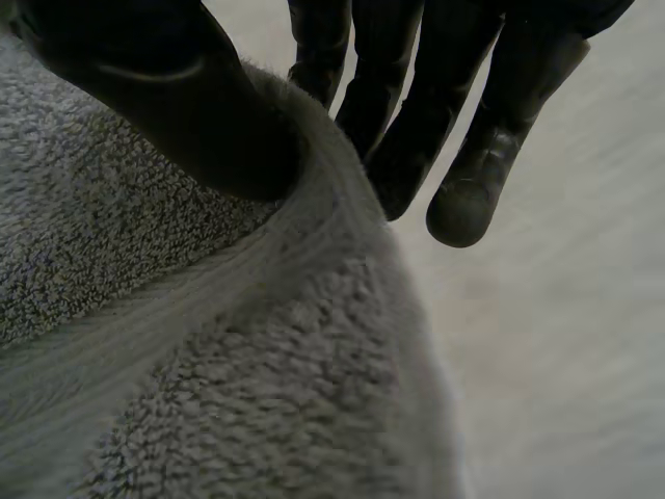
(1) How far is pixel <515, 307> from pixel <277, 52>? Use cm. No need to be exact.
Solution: My estimate is 51 cm.
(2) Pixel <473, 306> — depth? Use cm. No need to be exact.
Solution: It's about 55 cm away.
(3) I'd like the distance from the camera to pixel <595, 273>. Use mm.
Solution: 489 mm from the camera.
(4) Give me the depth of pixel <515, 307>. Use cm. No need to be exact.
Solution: That's 53 cm.
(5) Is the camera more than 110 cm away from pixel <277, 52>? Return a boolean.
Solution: false
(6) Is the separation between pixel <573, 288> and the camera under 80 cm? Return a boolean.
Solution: true
